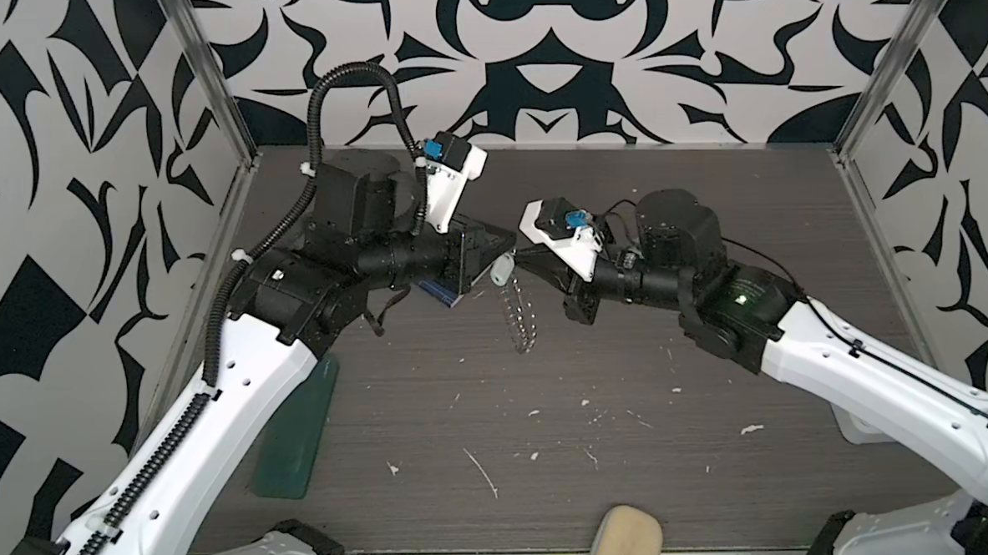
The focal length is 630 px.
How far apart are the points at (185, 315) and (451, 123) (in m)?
0.57
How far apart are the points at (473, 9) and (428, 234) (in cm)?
58.1
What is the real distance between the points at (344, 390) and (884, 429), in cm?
69.8
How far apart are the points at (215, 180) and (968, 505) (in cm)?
112.5
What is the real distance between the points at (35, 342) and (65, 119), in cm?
27.8
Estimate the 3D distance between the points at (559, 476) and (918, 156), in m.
0.79
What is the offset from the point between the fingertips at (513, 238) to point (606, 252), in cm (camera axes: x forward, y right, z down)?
-5.4, 9.3, 1.2
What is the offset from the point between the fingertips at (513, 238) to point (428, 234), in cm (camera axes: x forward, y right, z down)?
-8.9, -7.8, -0.7
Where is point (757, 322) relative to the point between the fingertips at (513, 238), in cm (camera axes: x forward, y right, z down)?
-15.4, 20.5, 6.4
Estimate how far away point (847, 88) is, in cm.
117.1
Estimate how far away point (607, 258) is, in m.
0.62
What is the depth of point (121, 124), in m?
0.90
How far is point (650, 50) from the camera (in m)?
1.12
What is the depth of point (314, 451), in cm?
85.1
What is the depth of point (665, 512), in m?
0.81
